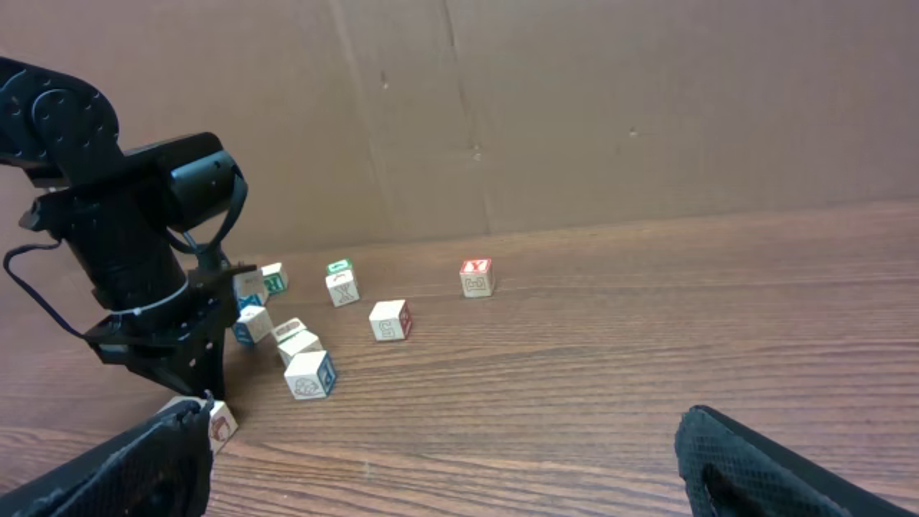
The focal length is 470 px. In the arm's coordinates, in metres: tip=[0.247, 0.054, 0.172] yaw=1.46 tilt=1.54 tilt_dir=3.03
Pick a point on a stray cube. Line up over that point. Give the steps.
Stray cube: pixel (310, 375)
Going straight down, the gripper lands: below the picture
Offset right in the picture ≈ -0.159 m
Offset up in the picture ≈ 0.239 m
Picture right, in the arm's axes = (cos(yaw), sin(yaw)) = (cos(1.46), sin(1.46)) = (0.111, 0.994)
Picture up, in the arm's axes = (-sin(yaw), cos(yaw)) = (-0.994, 0.111)
Move = offset right · picture right + offset up · picture up = -0.159 · (0.111, 0.994) + 0.239 · (-0.994, 0.111) = (-0.255, -0.132) m
Target = tip + move = (0.247, 0.054) + (-0.255, -0.132) = (-0.008, -0.078) m
Distance to move = √((-0.255)² + (-0.132)²) = 0.287 m
Lined up to begin with (within 0.02 m)? 0.287 ≥ 0.02, so no
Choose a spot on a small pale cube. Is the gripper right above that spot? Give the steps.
Small pale cube: pixel (477, 275)
Going straight down, the gripper lands: below the picture
Offset right in the picture ≈ -0.011 m
Offset up in the picture ≈ 0.365 m
Picture right, in the arm's axes = (cos(yaw), sin(yaw)) = (cos(1.46), sin(1.46)) = (0.111, 0.994)
Picture up, in the arm's axes = (-sin(yaw), cos(yaw)) = (-0.994, 0.111)
Move = offset right · picture right + offset up · picture up = -0.011 · (0.111, 0.994) + 0.365 · (-0.994, 0.111) = (-0.364, 0.030) m
Target = tip + move = (0.247, 0.054) + (-0.364, 0.030) = (-0.117, 0.084) m
Distance to move = √((-0.364)² + 0.030²) = 0.365 m
Lined up (within 0.02 m)? 0.365 ≥ 0.02, so no
